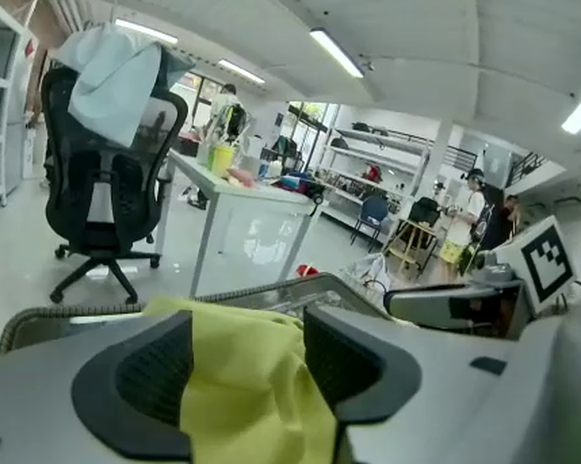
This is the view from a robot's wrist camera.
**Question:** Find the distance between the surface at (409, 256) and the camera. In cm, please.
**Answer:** 262 centimeters

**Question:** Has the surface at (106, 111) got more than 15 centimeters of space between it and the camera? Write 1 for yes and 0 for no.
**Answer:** 1

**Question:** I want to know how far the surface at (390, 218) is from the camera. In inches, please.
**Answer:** 135 inches

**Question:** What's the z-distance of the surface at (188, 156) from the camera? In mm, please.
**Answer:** 873 millimeters

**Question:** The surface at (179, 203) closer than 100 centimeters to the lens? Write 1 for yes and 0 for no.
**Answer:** 0

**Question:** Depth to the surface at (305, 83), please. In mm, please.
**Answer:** 4099 millimeters

